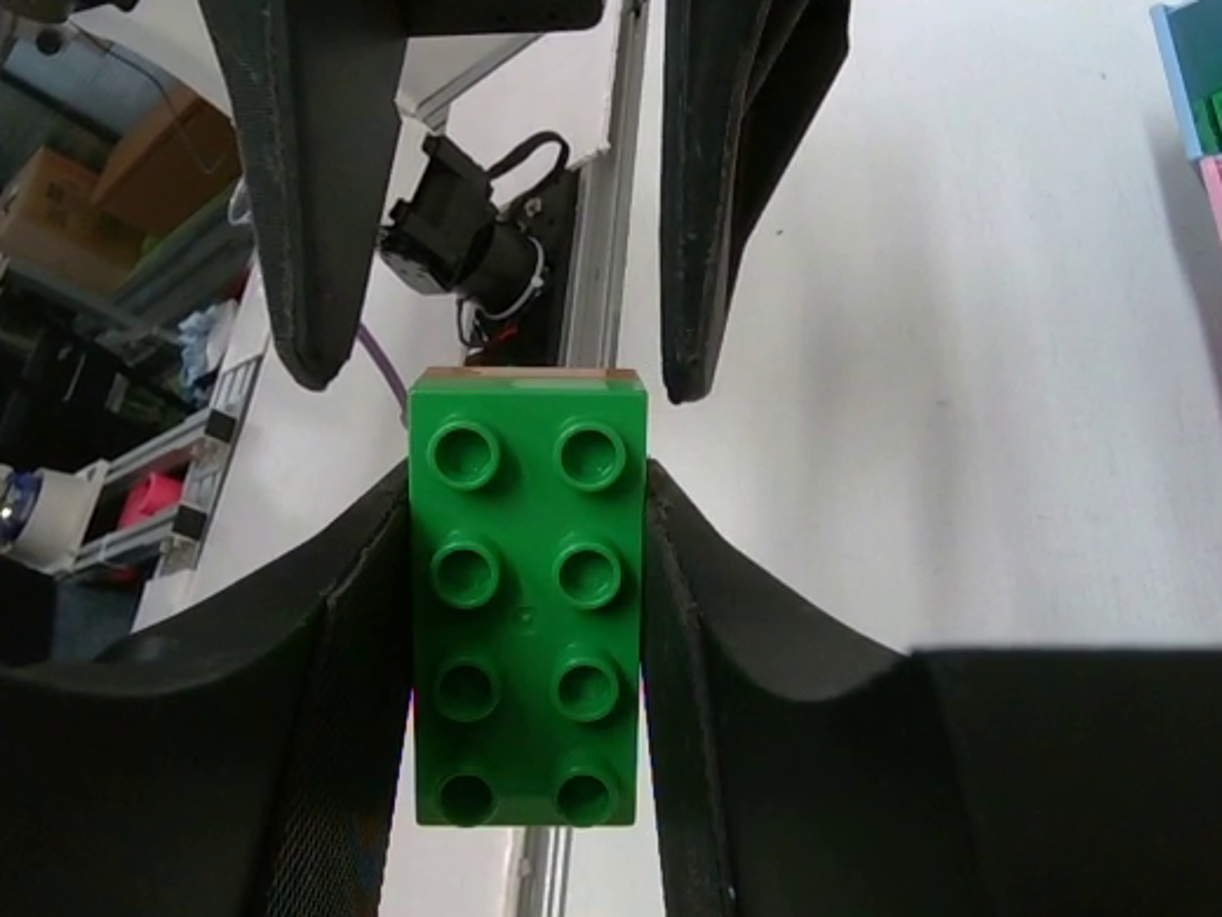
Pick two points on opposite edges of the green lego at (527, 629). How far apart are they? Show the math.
True span ≈ 6.4 cm
Opposite edges: (527, 372), (527, 824)
Span in pixels = 824 - 372 = 452 px
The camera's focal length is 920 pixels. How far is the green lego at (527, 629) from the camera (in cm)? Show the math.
Distance from the camera = focal length · true span / span in pixels = 920 · 6.4 / 452 = 13.0 cm
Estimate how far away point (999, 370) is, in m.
0.399
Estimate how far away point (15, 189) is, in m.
4.158
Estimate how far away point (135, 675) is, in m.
0.062
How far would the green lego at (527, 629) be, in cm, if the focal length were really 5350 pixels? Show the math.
Distance from the camera = focal length · true span / span in pixels = 5350 · 6.4 / 452 = 75.8 cm
